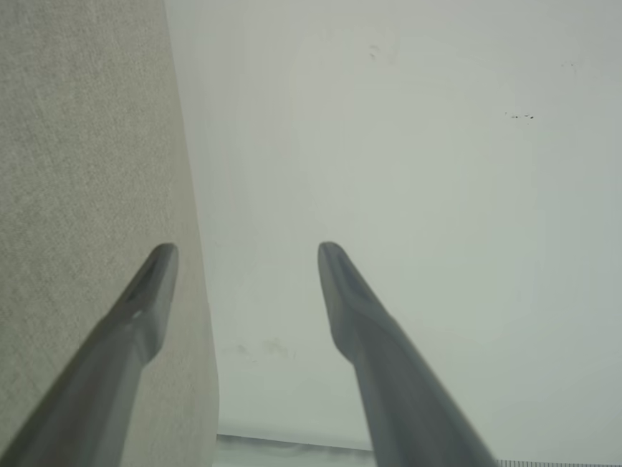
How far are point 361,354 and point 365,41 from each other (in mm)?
558

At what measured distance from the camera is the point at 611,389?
3.056 ft

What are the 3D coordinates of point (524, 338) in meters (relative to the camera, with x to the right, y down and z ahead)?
(0.519, 0.257, 0.927)

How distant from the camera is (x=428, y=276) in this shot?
803mm

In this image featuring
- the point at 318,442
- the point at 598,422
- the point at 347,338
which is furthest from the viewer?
the point at 318,442

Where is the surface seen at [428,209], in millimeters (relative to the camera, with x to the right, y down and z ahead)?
(220, -46, 705)

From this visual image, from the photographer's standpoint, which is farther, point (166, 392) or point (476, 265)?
point (476, 265)

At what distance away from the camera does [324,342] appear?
92.7 centimetres

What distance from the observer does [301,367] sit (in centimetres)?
99.1

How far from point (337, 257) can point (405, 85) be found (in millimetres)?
549

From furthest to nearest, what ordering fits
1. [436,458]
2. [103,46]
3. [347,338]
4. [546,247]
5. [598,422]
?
[598,422] > [546,247] > [103,46] > [347,338] > [436,458]

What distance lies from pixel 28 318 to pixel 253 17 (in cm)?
51.6

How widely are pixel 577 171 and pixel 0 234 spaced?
81.8 cm

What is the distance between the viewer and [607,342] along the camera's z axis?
0.940 m

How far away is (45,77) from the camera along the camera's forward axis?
141 mm

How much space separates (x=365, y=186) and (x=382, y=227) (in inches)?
3.90

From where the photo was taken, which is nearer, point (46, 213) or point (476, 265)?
point (46, 213)

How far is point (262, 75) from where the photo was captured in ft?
1.813

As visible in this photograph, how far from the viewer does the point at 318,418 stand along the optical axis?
1.149m

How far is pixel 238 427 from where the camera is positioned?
1203 millimetres

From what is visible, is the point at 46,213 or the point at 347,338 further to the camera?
the point at 46,213

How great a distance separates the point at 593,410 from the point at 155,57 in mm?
1249

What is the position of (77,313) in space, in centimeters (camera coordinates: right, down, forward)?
(-12.5, 4.3, 17.1)
